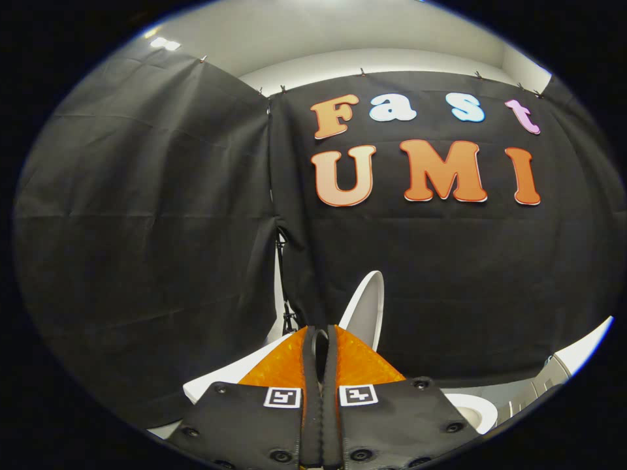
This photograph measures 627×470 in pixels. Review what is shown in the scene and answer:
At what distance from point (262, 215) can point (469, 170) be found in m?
1.075

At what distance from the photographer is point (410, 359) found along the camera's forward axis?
2.741ft

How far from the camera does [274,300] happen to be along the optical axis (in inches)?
48.04

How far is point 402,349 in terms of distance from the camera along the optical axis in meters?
0.862

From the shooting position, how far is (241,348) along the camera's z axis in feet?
3.086

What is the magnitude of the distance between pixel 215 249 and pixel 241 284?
0.847 feet

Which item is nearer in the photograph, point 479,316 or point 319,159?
point 479,316

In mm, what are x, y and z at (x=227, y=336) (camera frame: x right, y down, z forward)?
(-436, 580, 874)

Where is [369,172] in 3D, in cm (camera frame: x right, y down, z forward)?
(25.8, -33.1, 90.8)

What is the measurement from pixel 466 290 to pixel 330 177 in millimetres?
888

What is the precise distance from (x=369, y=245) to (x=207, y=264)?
2.391 feet

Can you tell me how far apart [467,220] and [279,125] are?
46.78 inches

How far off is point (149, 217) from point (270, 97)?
121.9 centimetres

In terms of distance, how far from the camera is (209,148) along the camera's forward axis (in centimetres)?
80.0

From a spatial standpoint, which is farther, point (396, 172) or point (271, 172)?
point (271, 172)

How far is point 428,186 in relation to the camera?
0.785 metres

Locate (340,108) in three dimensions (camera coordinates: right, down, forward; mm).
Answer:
(141, -796, 948)

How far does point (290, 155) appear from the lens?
112.5 centimetres

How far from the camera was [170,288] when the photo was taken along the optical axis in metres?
0.648

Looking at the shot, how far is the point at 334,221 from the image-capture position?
102.6cm
